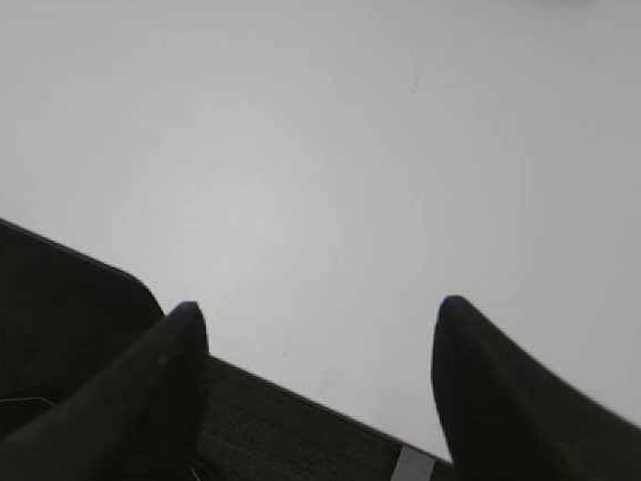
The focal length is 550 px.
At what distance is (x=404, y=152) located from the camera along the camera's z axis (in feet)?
1.208

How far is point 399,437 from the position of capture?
29.9cm

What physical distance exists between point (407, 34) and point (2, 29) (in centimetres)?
29.1

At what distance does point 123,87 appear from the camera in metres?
0.378

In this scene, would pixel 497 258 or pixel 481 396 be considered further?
pixel 497 258

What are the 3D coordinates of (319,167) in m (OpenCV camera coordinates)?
(-0.001, -0.048, 0.361)

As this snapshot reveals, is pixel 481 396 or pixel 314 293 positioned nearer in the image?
pixel 481 396

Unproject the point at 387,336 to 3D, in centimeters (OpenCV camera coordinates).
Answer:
(3.9, 5.6, 32.0)

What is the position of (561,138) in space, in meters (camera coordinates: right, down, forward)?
(0.166, -0.071, 0.377)

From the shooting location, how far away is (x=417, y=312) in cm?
32.6

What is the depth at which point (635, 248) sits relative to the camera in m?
0.347

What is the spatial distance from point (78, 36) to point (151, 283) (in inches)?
7.77

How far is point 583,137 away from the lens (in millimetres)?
378

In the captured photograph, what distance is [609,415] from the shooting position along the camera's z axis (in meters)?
0.077

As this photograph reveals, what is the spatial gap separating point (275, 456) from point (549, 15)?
2.637 ft

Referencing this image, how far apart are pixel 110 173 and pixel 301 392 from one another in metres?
0.182

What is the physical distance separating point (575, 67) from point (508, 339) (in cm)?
36.8

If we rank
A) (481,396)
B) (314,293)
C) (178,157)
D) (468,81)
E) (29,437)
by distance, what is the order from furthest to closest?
(468,81) > (178,157) > (314,293) > (481,396) > (29,437)

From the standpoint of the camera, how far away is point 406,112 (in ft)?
1.248

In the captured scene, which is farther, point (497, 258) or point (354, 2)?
point (354, 2)

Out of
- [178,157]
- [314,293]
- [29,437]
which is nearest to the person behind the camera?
[29,437]

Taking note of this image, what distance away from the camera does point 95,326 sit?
3.210 feet

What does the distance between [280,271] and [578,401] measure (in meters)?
0.260
